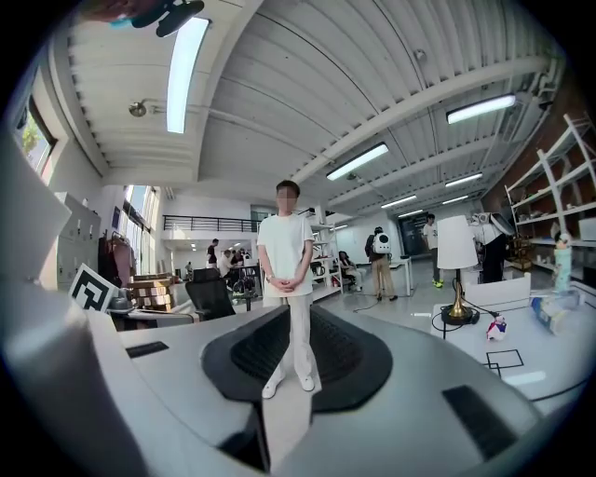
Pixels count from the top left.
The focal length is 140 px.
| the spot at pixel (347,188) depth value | 12.6 ft. |
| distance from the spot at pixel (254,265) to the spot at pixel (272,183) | 7.7 ft. |
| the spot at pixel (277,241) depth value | 3.4 ft. |
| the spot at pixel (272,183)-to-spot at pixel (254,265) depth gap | 2.7 ft. |
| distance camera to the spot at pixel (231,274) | 12.4 ft. |
